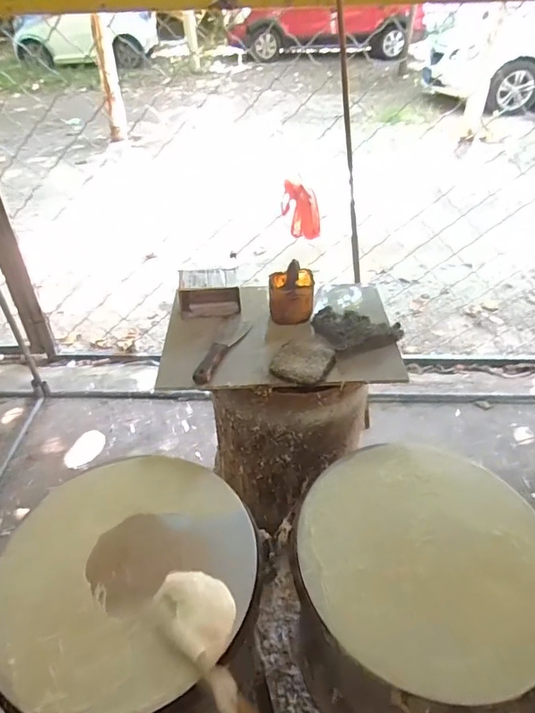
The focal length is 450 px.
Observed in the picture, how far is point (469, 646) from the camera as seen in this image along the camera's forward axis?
0.597 m

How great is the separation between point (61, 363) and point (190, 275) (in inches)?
68.27

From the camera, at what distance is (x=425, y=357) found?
244.5cm

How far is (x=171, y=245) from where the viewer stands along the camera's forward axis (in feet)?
8.774

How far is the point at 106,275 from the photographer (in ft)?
8.890

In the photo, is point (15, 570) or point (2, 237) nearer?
point (15, 570)

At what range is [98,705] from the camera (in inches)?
21.95

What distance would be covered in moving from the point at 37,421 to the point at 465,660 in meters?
1.946

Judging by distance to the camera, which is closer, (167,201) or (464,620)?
(464,620)

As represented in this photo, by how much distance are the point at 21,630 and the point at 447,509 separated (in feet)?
2.157

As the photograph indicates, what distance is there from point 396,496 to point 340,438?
239 mm

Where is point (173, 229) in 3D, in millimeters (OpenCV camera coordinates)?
(-544, -733, 2625)

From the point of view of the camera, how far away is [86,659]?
1.938 feet

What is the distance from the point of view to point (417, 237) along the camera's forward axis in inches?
83.20

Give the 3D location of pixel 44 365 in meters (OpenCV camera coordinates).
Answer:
(-1.206, 0.048, 2.456)

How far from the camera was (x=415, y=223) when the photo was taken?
6.803 feet

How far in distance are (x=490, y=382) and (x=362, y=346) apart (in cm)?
154.4

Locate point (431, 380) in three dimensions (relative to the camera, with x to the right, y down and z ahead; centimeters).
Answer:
(78.3, 11.4, 217.3)

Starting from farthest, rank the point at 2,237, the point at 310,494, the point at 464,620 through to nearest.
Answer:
1. the point at 2,237
2. the point at 310,494
3. the point at 464,620

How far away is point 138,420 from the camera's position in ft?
6.479

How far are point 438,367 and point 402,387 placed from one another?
300mm

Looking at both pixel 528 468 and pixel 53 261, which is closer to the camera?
pixel 528 468

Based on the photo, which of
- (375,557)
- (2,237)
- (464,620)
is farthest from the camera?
(2,237)
